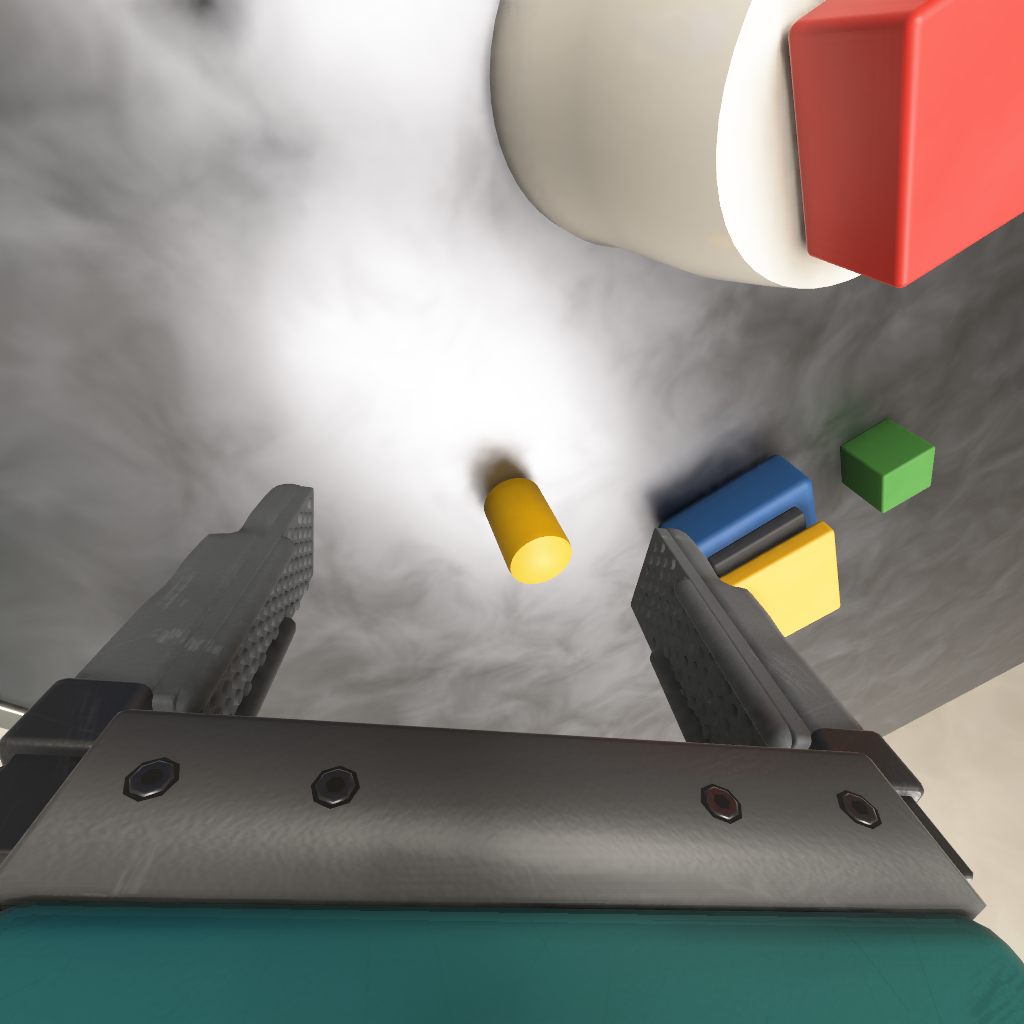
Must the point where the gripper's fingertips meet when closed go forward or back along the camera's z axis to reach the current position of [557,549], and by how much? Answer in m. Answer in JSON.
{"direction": "forward", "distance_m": 0.136}

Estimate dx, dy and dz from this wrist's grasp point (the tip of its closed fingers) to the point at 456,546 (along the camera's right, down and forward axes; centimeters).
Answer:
(-2.8, 1.1, 19.2)

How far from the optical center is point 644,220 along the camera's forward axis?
0.152 meters

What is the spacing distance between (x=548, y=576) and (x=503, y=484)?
63mm

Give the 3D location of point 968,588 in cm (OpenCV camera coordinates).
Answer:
(55.6, 9.3, 64.3)

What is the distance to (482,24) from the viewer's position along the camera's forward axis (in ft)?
0.620

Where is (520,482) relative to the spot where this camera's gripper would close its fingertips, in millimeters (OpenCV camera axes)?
(13, -29, 168)

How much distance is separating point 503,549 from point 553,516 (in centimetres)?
3.5

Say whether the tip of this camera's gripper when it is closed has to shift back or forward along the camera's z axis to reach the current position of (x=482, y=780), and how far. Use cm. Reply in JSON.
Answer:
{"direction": "back", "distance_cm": 9.4}

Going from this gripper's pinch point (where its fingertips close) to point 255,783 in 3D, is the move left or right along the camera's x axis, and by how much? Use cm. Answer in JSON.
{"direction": "left", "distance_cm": 1.8}

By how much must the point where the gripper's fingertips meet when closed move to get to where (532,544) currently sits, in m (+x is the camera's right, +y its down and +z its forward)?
(0.019, 0.006, 0.131)

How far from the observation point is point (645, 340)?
290 mm

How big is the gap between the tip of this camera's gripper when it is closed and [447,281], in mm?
146

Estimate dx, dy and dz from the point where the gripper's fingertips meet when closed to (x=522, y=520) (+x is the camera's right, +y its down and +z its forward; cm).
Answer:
(1.4, -0.6, 14.2)

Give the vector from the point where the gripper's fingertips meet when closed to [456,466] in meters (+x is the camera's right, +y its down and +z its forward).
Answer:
(-0.024, -0.037, 0.152)

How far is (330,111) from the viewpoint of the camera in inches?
7.53

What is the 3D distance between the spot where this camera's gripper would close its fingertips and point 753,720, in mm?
82

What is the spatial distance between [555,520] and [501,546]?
34mm

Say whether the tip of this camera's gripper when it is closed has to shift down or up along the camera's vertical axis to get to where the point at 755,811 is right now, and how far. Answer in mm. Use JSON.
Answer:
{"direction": "down", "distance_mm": 23}

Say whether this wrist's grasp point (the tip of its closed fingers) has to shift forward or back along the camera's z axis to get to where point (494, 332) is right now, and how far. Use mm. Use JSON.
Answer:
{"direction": "forward", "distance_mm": 109}
